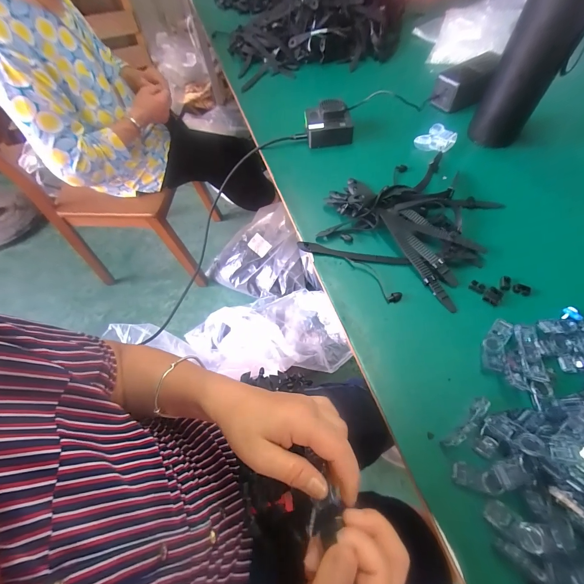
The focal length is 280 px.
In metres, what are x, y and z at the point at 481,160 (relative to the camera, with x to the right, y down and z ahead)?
(0.306, -0.212, 0.459)

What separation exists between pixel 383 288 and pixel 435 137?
0.295 metres

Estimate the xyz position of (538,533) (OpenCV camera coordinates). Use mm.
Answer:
(194, 190, 224)

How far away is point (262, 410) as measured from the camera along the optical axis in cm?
22.6

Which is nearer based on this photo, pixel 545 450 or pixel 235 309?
pixel 545 450

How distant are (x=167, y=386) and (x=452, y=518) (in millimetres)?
287

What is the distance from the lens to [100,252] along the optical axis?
1.438 m

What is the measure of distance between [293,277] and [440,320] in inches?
31.13

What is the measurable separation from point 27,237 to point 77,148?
1.240 m

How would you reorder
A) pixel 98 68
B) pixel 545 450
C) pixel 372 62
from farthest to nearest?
pixel 98 68
pixel 372 62
pixel 545 450

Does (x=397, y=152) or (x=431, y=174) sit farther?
(x=397, y=152)

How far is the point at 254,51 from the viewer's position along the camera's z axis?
0.684 m

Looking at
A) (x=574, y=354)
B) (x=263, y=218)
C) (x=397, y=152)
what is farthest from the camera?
(x=263, y=218)

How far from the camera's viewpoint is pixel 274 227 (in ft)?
3.497

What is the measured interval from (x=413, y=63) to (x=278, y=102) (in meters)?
0.300

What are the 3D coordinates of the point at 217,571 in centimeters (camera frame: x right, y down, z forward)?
(-7.5, 28.1, 28.6)

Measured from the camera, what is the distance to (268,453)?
214mm

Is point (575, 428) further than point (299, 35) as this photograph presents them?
No

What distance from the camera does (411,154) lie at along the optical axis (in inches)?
19.29

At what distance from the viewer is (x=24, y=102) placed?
1.959 feet

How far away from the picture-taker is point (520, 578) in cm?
21.9

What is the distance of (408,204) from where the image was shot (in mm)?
398

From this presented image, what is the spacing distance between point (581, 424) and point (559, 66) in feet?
1.453
